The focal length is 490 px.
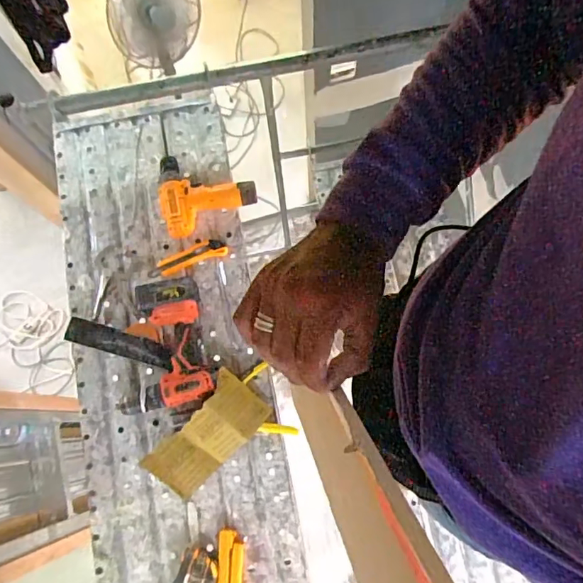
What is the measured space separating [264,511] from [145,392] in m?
0.326

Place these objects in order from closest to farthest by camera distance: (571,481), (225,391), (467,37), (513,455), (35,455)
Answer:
1. (571,481)
2. (513,455)
3. (467,37)
4. (225,391)
5. (35,455)

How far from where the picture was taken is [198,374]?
37.50 inches

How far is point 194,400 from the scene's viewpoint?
0.962 m

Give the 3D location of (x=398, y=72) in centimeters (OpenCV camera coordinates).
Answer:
(44.1, -90.2, 202.7)

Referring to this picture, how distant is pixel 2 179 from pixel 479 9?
186.3cm

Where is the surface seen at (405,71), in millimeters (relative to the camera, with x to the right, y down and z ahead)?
(470, -904, 2024)

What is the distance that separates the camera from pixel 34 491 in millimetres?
1360

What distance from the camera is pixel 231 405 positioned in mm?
929

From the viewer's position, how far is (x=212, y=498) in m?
0.946

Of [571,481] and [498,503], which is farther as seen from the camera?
[498,503]

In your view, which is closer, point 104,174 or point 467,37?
point 467,37

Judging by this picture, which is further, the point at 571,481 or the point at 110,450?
the point at 110,450

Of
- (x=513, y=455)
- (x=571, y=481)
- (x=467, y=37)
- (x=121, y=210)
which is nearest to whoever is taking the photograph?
(x=571, y=481)

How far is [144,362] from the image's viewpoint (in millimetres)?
993

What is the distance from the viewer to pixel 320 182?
5.397 ft

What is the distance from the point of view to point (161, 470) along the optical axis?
951 millimetres

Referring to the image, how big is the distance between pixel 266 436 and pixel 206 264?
15.13 inches

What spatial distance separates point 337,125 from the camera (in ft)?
7.468

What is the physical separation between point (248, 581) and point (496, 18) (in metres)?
0.942

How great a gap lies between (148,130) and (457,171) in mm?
964

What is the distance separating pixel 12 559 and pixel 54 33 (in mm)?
1484

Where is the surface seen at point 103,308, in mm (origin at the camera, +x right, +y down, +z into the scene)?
(-404, 36, 1065)
